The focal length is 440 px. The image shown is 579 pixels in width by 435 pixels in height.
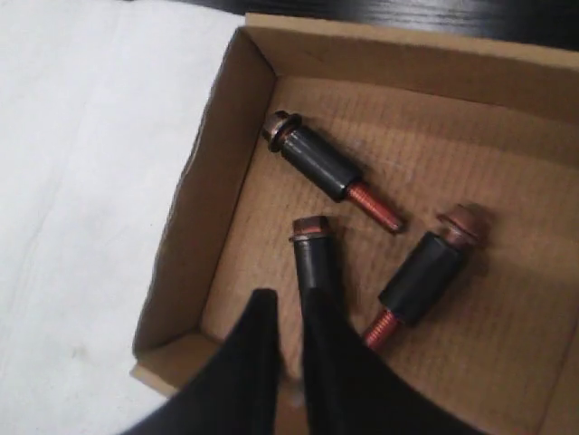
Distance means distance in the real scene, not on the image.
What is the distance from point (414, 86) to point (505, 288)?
9.3cm

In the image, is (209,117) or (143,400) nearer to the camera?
(209,117)

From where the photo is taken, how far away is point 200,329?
0.233 metres

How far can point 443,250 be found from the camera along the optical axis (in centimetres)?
17.4

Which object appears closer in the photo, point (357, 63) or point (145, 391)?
point (357, 63)

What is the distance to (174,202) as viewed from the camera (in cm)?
20.4

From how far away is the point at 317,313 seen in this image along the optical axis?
0.328ft

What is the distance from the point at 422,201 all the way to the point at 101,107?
0.654 feet

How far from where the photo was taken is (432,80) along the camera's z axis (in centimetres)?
18.3

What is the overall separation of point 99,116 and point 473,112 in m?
0.214

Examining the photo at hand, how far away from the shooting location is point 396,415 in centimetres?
6.4

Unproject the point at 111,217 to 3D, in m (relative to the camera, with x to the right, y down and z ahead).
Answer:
(-0.106, 0.012, 0.264)

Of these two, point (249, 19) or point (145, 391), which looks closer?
point (249, 19)

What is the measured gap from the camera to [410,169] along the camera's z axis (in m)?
0.201

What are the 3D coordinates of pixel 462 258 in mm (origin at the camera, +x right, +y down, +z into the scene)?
(68, 24, 175)

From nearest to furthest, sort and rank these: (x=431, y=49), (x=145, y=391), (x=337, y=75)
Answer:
1. (x=431, y=49)
2. (x=337, y=75)
3. (x=145, y=391)

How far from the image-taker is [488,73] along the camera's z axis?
164 mm

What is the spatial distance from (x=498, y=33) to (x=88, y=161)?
23.6 centimetres

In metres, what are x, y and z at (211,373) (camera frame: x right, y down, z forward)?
(-0.014, 0.030, 0.077)

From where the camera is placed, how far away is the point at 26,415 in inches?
10.80

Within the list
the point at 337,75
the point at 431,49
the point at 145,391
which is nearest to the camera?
the point at 431,49

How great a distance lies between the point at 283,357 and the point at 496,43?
16.2 centimetres
